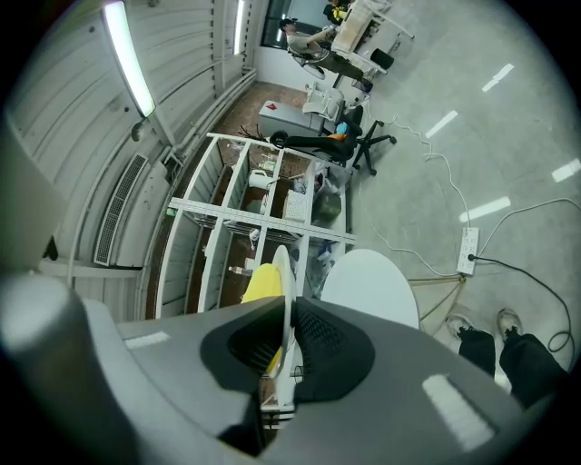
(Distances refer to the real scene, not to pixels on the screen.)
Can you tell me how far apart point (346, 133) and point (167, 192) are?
2362 mm

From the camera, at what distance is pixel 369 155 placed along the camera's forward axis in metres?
1.24

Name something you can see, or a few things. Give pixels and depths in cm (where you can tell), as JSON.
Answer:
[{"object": "corn", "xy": [261, 281]}, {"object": "table", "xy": [371, 283], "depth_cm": 37.6}, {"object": "power strip", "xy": [467, 248]}, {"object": "plate", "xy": [283, 273]}]

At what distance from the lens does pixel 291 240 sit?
1844 millimetres

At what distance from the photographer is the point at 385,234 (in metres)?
1.03

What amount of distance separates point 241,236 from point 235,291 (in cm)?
71.3

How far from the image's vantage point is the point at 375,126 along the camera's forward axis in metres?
1.17

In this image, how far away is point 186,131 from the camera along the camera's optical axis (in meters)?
1.74

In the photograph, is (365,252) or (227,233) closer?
(365,252)

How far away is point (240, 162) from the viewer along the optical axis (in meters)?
1.34

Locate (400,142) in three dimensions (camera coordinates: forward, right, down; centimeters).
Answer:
(92.8, 98.3, -80.0)

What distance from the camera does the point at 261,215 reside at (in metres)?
1.26

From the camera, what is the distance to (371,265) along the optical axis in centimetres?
39.0

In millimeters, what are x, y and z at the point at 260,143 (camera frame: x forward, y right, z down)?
(1456, -385, -1037)

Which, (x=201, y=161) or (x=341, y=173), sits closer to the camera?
(x=201, y=161)

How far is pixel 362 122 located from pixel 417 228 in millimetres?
1715

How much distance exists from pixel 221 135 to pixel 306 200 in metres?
1.30
